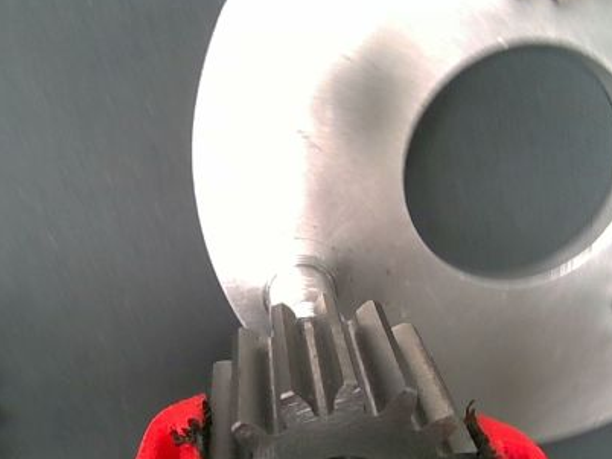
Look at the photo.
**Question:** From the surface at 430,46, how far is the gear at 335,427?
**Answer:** approximately 8.2 centimeters

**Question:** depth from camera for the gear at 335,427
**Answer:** approximately 7.9 centimeters

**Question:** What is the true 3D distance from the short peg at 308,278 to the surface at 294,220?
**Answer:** approximately 1.3 centimeters

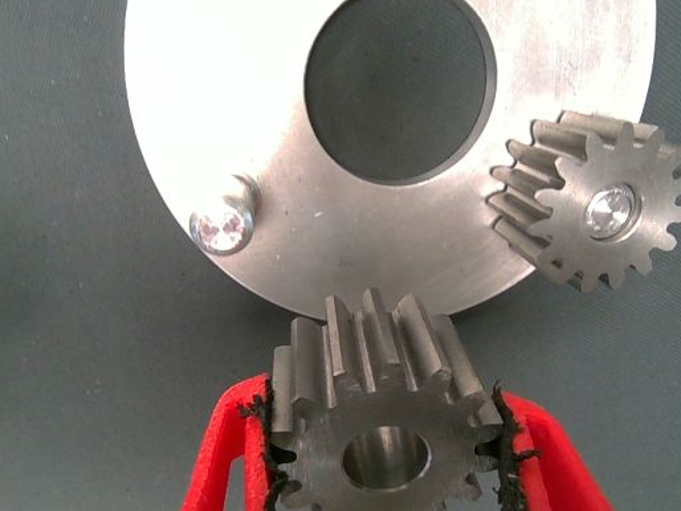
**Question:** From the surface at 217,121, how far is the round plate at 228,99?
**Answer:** approximately 0.6 centimeters

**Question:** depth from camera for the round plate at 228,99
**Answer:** approximately 13.4 centimeters

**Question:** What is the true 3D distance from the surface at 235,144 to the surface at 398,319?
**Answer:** approximately 6.9 centimeters

